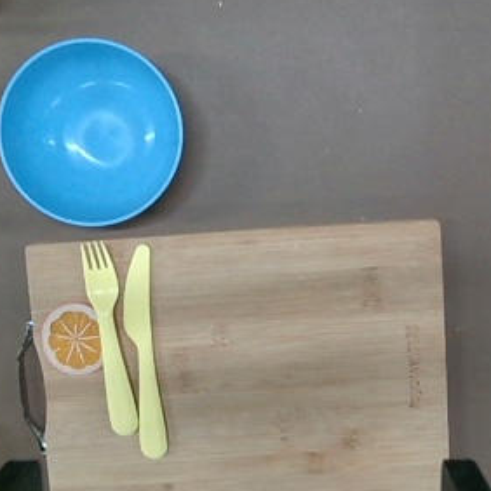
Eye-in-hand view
For grasp planning purposes, which is wider in reality, the blue bowl located at (89,115) or the orange located at (68,338)? blue bowl
Which horizontal direction in the frame leads the orange located at (68,338) to the cutting board located at (302,338)? right
Toward which side of the frame must the blue bowl located at (89,115) be moved to get to the cutting board located at (302,338)? Say left or right. right
Looking from the blue bowl located at (89,115) in the image, is the cutting board located at (302,338) up or down? down
Compared to the blue bowl located at (89,115), is the orange located at (68,338) down or up on screen? down
